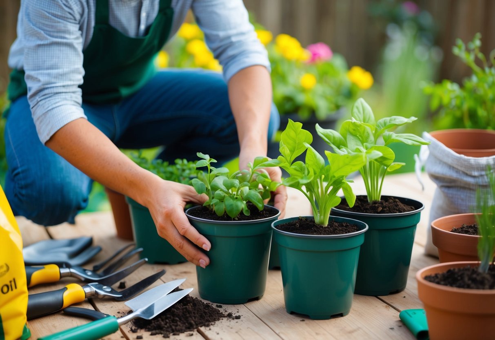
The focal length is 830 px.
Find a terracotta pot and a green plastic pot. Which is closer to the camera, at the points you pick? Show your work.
Terracotta pot: at (120, 214), depth ~ 154.8 cm
Green plastic pot: at (319, 269), depth ~ 115.7 cm
Compare the depths: 115.7 < 154.8
Answer: green plastic pot
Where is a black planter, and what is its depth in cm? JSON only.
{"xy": [311, 129], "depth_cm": 207.1}
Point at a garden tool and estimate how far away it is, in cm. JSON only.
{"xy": [83, 293], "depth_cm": 123.9}
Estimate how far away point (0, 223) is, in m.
1.088
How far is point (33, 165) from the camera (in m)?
1.422
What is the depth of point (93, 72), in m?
1.504
